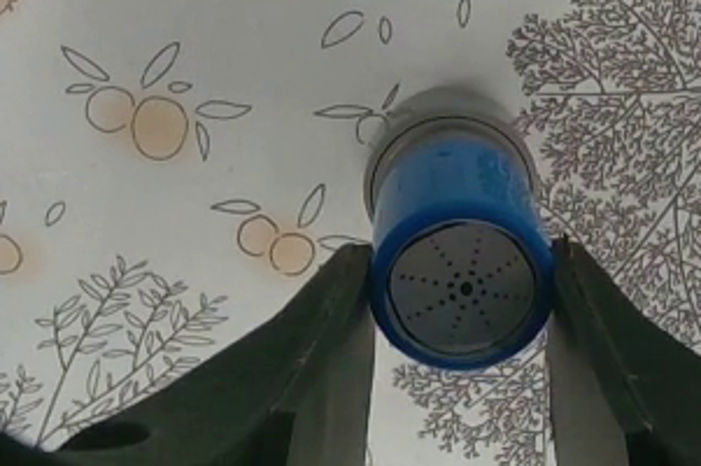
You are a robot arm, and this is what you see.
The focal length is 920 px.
Distance of the blue cylinder from the lens? A rough figure will do. The depth of the blue cylinder is 0.13 m.
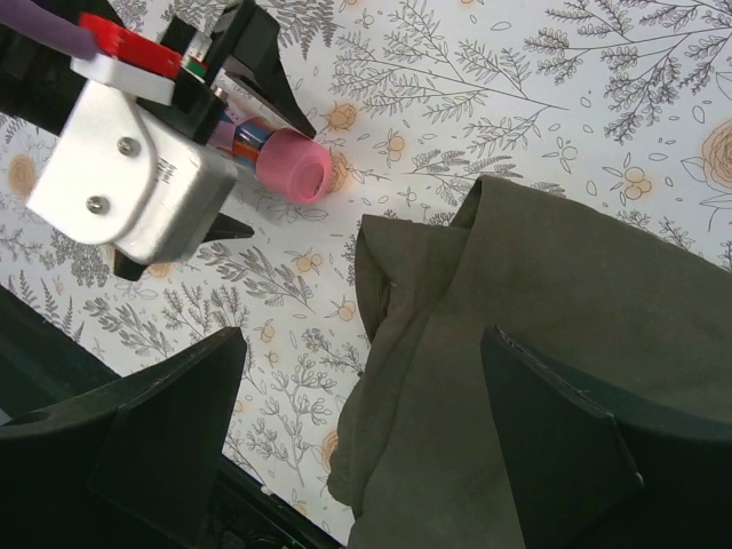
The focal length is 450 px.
Distance of the pink round-topped tube at (x=293, y=165) from the lens? A rough figure will do. The depth of the pink round-topped tube at (x=293, y=165) is 0.28 m.
